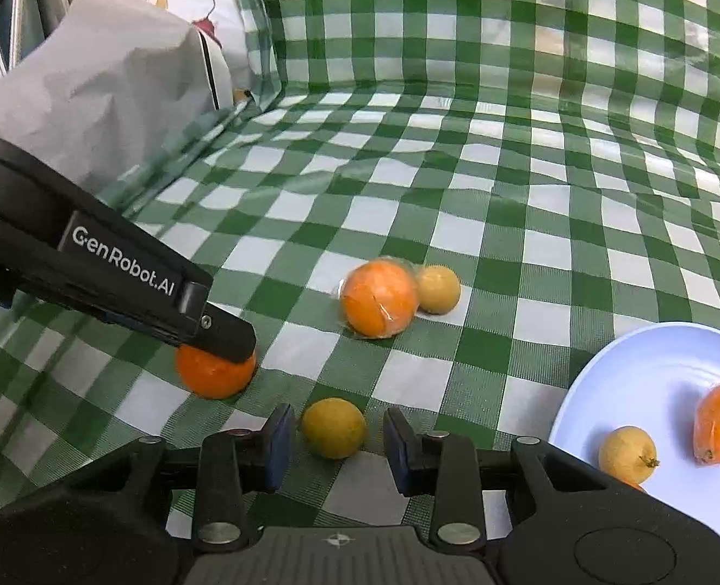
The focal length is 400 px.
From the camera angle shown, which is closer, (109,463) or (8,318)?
(109,463)

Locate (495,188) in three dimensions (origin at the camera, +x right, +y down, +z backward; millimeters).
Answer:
(105, -82, -298)

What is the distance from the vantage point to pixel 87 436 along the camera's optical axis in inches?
6.74

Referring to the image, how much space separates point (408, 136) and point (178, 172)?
0.227 meters

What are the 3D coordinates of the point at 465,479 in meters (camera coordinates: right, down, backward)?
(0.022, 0.037, -0.074)

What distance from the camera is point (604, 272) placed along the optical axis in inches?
9.06

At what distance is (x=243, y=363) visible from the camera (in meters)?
0.176

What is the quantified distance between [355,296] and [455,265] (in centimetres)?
8.3

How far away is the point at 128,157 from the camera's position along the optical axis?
12.69 inches

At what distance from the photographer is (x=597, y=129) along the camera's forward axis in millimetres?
365

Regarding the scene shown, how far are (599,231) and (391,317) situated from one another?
180 millimetres

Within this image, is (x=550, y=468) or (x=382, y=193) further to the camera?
(x=382, y=193)

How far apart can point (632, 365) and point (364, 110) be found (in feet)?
1.243

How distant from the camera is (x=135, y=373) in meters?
0.200

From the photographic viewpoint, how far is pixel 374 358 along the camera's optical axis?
0.206 m

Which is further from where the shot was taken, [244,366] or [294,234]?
[294,234]

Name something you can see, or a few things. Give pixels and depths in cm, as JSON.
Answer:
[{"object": "light blue plate", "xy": [669, 352], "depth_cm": 16.7}, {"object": "small yellow fruit", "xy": [335, 428], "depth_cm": 15.9}, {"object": "plastic-wrapped orange", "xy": [378, 299], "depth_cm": 19.6}]

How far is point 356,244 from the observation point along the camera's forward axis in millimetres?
268
